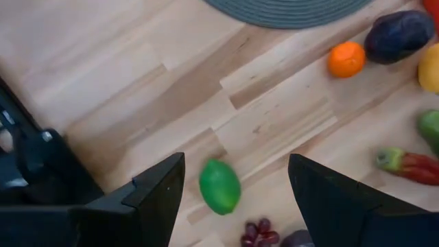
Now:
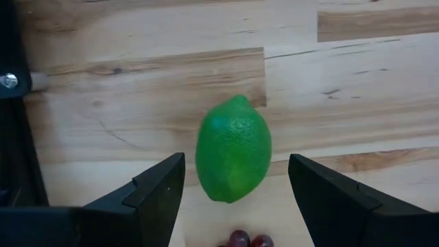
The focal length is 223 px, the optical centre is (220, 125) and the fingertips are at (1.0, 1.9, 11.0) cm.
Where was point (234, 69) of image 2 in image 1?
[203, 144]
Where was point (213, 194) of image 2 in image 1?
[221, 212]
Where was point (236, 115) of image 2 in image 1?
[212, 173]
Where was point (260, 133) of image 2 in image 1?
[227, 174]
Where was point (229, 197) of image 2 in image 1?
[228, 210]
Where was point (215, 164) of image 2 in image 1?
[214, 197]
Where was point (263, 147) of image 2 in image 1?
[232, 180]
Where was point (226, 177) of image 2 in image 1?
[221, 202]
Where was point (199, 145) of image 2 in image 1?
[203, 192]
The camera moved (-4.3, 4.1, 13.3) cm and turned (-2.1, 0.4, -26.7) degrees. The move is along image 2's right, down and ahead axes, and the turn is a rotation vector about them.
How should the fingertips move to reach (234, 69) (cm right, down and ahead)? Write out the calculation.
Same point in image 1: (203, 144)
Lens distortion: small
Corrected for the turn = (203, 144) rotated by (2.1, -0.4, 26.7) degrees = (197, 126)
Shift in y = 126 - 69 = 57 px
Pixels from centre = 126 - 125 = 1 px
Depth = (focal length * move down - pixels from centre * move ahead) / shift = (223 * 4.1 - 1 * 13.3) / 57 = (914.3 - 13.3) / 57 = 901 / 57 = 15.8 cm
Right of the camera = (x - centre x) * depth / focal length = (234 - 220) * 15.8 / 223 = 1.0 cm
Down from the camera = (y - centre y) * depth / focal length = (69 - 125) * 15.8 / 223 = -4.0 cm
From the fingertips = (right, down, depth) - fingertips = (1.0, -4.0, 15.8) - (1.0, 1.9, 11.0) = (0.0, -5.9, 4.8) cm
Would closing now pinch that exact spot? no
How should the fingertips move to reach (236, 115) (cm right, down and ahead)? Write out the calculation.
Same point in image 1: (212, 173)
Lens distortion: small
Corrected for the turn = (212, 173) rotated by (2.1, -0.4, 26.7) degrees = (192, 156)
Shift in x = 192 - 236 = -44 px
Pixels from centre = 192 - 220 = -28 px
Depth = (focal length * move right - pixels from centre * move ahead) / shift = (223 * (-4.3) - (-28) * 13.3) / (-44) = (-958.9 - (-372.4)) / (-44) = -586.5 / (-44) = 13.3 cm
Right of the camera = (x - centre x) * depth / focal length = (236 - 220) * 13.3 / 223 = 1.0 cm
Down from the camera = (y - centre y) * depth / focal length = (115 - 125) * 13.3 / 223 = -0.6 cm
From the fingertips = (right, down, depth) - fingertips = (1.0, -0.6, 13.3) - (1.0, 1.9, 11.0) = (0.0, -2.5, 2.3) cm
Would closing now pinch that exact spot? no
